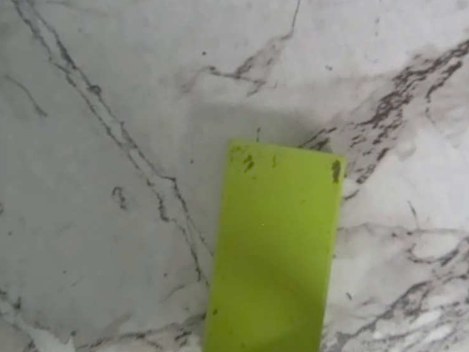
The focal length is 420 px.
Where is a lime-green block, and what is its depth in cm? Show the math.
Position in the image: (282, 192)
Opposite edges: (214, 264), (328, 279)
Apparent size = sqrt((328 - 214)^2 + (279 - 264)^2) = 115 px
Real size: about 2.8 cm
Distance from the camera = focal length * real size / apparent size = 420 * 2.8 / 115 = 10.2 cm
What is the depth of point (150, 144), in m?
0.118
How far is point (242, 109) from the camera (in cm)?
11.8
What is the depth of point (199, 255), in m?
0.120
